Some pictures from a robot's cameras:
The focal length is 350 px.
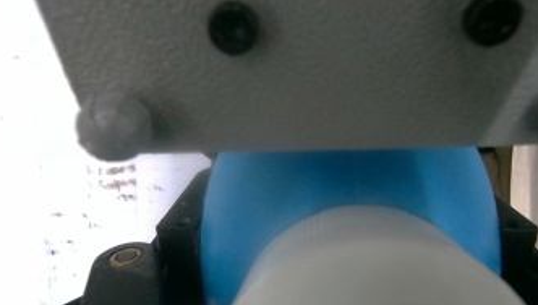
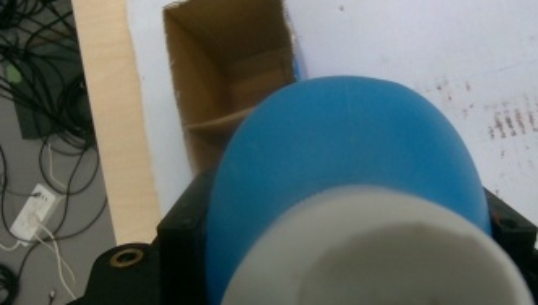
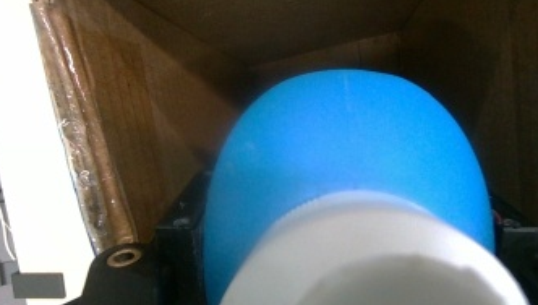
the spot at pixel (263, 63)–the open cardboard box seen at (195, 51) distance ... 3.6in.
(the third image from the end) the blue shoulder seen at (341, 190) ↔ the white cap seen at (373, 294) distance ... 1.1in.
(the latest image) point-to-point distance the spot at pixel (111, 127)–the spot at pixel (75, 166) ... 0.4in.
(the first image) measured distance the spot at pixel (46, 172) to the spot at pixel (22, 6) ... 5.0in.
